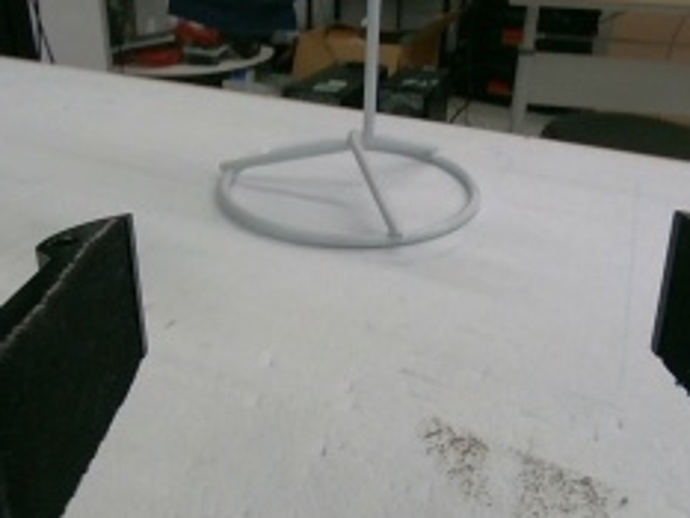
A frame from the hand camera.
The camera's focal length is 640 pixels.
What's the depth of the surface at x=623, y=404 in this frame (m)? About 0.20 m from the camera.
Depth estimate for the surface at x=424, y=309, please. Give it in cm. It's 24 cm away.
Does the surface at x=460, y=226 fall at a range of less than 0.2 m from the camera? No.
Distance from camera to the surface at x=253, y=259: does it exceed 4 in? Yes.
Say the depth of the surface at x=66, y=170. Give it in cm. About 36 cm.
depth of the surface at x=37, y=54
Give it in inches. I'd say 56 in.
